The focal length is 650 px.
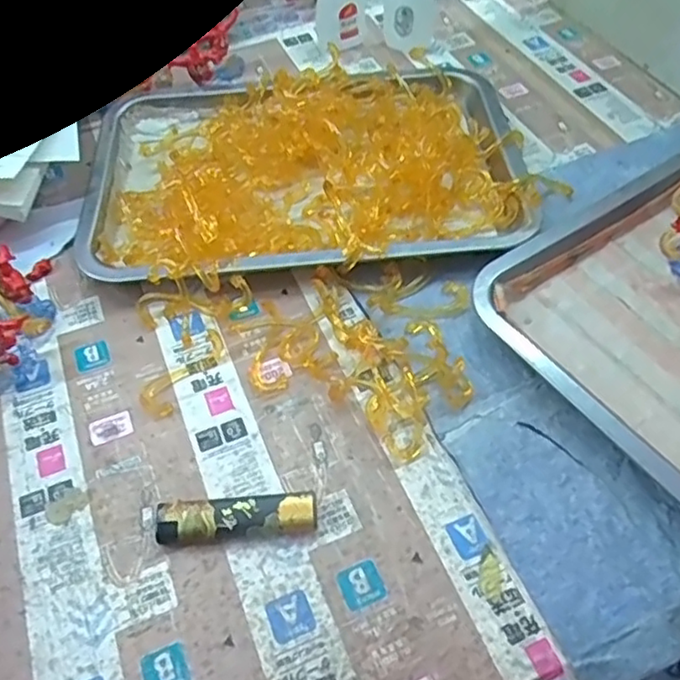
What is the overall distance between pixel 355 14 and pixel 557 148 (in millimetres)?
222

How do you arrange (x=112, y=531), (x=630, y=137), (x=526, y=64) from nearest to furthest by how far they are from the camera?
(x=112, y=531)
(x=630, y=137)
(x=526, y=64)

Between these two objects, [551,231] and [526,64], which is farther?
[526,64]

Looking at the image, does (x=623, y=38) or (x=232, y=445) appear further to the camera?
(x=623, y=38)

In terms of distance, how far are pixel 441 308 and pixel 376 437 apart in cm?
10.0

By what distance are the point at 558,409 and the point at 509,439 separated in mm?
35

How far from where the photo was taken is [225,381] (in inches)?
15.20

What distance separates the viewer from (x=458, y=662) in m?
0.292

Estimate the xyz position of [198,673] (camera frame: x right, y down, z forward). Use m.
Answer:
(-0.063, 0.149, 0.292)

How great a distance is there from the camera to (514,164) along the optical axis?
1.528ft

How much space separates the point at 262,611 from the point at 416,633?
73 mm

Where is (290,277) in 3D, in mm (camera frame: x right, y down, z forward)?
(-33, -42, 434)

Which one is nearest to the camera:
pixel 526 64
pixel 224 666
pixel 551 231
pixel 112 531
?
pixel 224 666

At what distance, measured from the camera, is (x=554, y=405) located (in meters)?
0.366

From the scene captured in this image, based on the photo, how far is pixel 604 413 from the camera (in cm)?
34.2

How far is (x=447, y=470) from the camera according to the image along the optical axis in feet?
1.137

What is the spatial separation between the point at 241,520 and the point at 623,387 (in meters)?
0.223

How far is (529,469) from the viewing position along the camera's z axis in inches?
13.55

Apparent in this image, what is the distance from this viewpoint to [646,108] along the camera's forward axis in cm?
52.9

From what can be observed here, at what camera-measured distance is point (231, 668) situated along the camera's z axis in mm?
293

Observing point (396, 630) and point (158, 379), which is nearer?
point (396, 630)

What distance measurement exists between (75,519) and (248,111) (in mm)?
338

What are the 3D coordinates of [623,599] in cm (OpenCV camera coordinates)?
(13.2, 12.1, 30.4)
